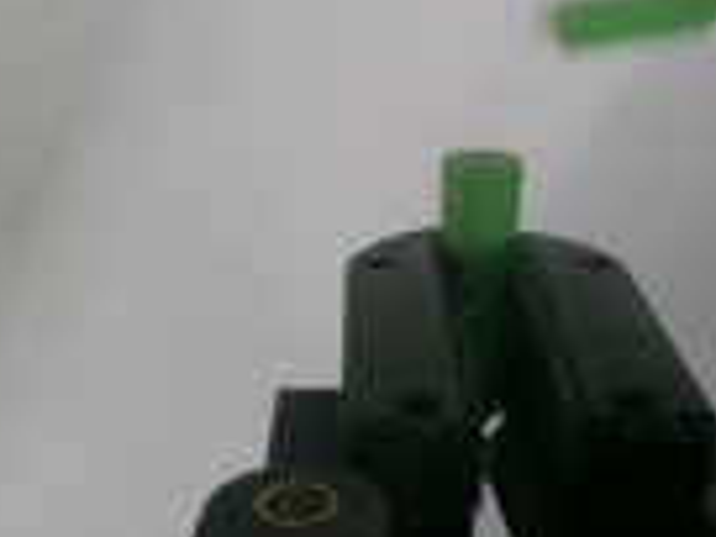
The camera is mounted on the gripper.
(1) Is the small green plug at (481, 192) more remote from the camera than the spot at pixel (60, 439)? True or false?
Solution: False.
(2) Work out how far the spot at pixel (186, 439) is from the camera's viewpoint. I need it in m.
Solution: 0.204 metres.
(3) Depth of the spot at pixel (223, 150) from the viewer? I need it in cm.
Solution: 19.2 centimetres.
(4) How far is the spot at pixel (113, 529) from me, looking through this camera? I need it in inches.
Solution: 8.2 inches.
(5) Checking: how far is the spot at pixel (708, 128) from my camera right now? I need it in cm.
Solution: 18.8 centimetres.
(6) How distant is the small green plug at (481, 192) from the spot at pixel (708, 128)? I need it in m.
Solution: 0.088 metres.
